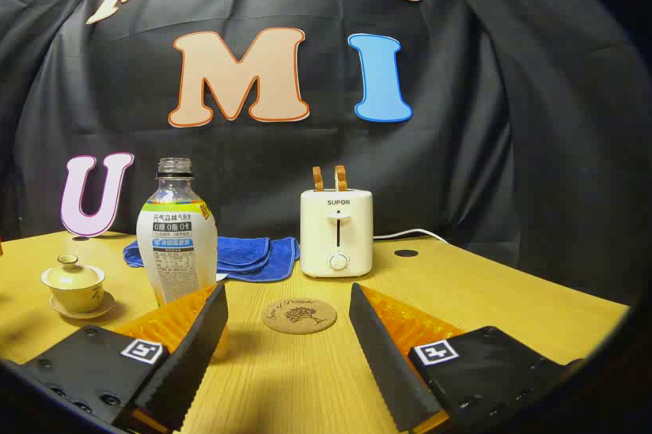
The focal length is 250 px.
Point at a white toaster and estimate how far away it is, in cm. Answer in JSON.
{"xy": [336, 232], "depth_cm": 40.6}
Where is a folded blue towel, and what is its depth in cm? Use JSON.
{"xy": [246, 256], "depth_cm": 47.9}
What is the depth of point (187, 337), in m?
0.080
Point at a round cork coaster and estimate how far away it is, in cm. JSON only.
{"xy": [300, 315], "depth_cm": 28.1}
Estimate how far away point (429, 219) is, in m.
0.635
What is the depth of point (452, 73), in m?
0.592
